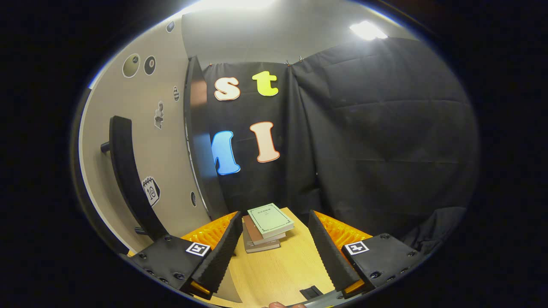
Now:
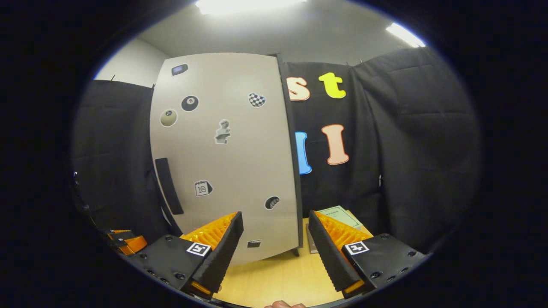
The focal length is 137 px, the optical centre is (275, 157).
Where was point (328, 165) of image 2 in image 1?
[258, 163]
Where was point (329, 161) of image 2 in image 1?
[259, 158]
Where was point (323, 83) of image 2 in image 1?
[255, 81]
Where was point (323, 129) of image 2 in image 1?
[252, 127]
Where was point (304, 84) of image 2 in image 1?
[235, 84]
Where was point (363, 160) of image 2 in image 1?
[296, 156]
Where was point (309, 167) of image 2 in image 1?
[237, 166]
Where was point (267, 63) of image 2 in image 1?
[178, 66]
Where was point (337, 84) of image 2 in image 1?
[270, 81]
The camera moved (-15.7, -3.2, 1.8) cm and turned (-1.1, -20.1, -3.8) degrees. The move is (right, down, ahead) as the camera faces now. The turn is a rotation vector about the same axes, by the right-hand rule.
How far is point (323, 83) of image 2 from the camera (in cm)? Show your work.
In image 1: (255, 81)
Lens distortion: too large to triangulate
Depth by eye ~ 86.9 cm
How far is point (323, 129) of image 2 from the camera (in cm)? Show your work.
In image 1: (252, 127)
Lens distortion: too large to triangulate
Depth by eye ~ 86.5 cm
